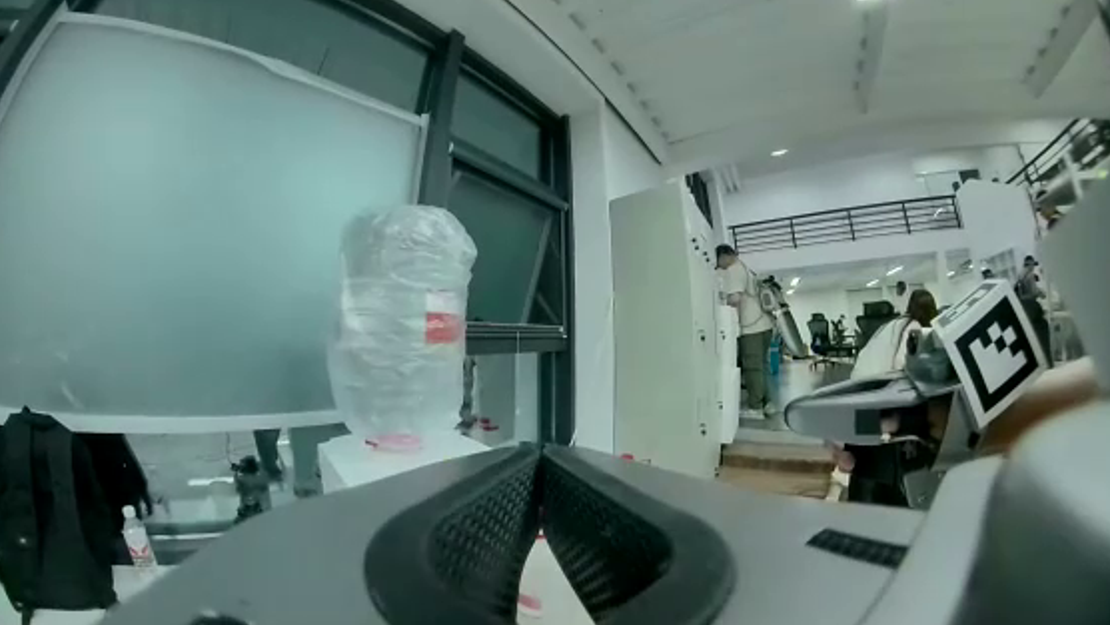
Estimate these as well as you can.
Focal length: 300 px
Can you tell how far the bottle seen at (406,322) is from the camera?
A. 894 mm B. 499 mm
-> B
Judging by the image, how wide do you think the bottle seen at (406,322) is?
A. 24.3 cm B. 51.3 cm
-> A
